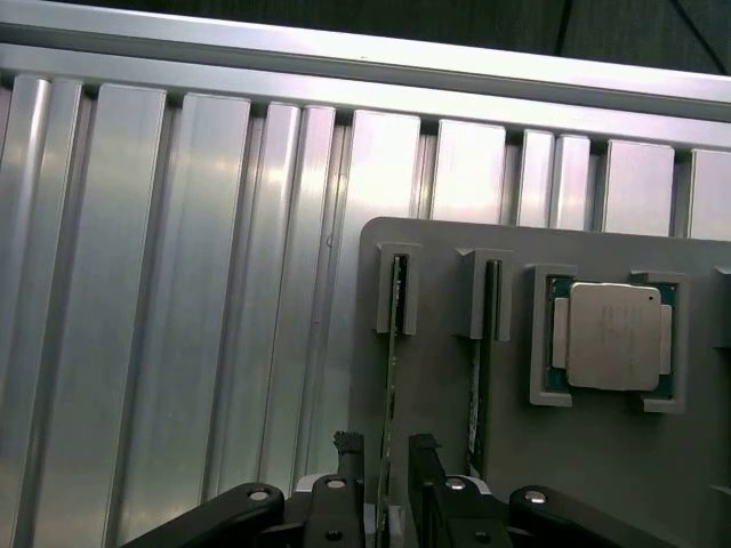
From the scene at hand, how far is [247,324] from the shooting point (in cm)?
20.2

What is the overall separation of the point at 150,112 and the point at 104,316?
9.6cm

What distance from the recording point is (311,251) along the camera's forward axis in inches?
8.04

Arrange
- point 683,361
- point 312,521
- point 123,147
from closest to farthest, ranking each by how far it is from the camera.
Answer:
point 312,521
point 683,361
point 123,147

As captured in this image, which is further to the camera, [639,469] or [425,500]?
[639,469]

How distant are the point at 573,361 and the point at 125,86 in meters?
0.234

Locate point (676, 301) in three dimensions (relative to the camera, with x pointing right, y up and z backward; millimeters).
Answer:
(130, -9, -185)

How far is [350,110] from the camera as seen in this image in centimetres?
20.9

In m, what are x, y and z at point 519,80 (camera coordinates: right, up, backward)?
(0.073, 0.094, -0.211)

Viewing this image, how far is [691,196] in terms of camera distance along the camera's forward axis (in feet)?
0.679

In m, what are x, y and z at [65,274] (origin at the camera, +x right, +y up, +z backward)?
(-0.136, 0.002, -0.202)

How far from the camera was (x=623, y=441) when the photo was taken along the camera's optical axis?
192 mm

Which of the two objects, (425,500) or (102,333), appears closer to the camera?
(425,500)

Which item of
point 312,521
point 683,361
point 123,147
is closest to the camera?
point 312,521

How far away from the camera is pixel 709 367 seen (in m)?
0.195

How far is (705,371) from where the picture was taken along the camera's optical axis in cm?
19.4

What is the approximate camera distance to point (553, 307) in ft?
0.606

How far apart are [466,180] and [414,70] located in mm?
58

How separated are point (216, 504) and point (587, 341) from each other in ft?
0.496

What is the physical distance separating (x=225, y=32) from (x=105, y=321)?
144 millimetres

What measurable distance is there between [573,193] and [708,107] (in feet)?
0.261

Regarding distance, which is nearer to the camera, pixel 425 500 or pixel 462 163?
pixel 425 500

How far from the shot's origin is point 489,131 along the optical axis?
20.8cm
